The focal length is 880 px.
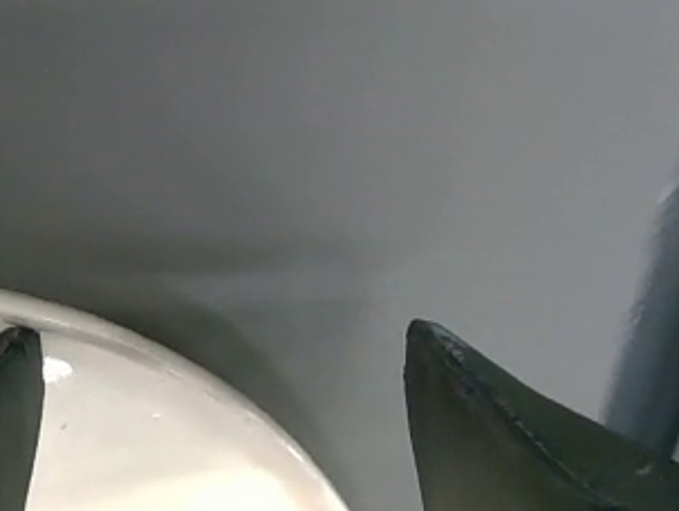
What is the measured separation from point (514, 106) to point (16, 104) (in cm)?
8.5

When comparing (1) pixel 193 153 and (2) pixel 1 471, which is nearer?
(2) pixel 1 471

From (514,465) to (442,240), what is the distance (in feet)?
0.244

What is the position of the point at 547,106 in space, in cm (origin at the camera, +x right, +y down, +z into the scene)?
(3.6, -2.6, 15.9)

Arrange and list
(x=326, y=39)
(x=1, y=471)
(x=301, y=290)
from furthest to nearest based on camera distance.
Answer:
1. (x=301, y=290)
2. (x=326, y=39)
3. (x=1, y=471)

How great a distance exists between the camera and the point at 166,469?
0.165m

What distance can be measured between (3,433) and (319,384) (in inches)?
2.74

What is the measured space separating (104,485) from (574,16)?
119 mm

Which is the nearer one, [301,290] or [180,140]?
[180,140]

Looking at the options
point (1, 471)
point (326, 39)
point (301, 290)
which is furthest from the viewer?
point (301, 290)

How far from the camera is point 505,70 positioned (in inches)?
6.05

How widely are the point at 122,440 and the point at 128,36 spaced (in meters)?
0.074

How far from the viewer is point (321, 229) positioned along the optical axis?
0.519ft

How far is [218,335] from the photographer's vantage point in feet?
0.534

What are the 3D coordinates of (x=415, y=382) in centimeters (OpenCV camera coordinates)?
(1.2, 2.0, 14.5)

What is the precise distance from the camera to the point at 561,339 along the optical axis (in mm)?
186

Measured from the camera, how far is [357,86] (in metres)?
0.147

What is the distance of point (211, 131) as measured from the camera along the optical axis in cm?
14.4

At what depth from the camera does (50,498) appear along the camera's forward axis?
0.161 meters

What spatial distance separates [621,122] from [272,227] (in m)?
0.066

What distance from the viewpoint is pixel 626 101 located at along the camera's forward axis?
16.3 centimetres

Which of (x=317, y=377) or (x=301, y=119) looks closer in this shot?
(x=301, y=119)

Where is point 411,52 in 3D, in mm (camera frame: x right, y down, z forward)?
(12, -34, 147)
